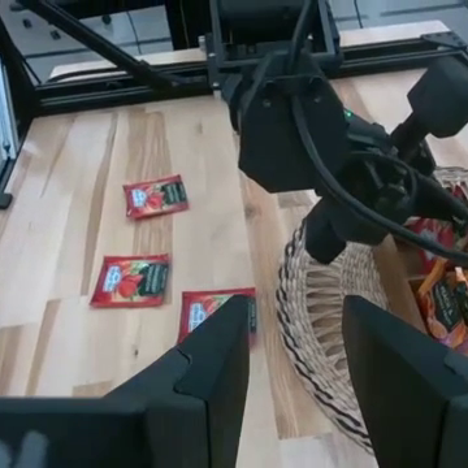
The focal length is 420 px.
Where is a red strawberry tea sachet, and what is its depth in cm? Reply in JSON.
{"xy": [155, 196], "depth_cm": 53.9}
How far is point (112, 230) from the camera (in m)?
0.507
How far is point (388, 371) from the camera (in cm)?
7.8
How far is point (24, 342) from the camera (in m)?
0.412
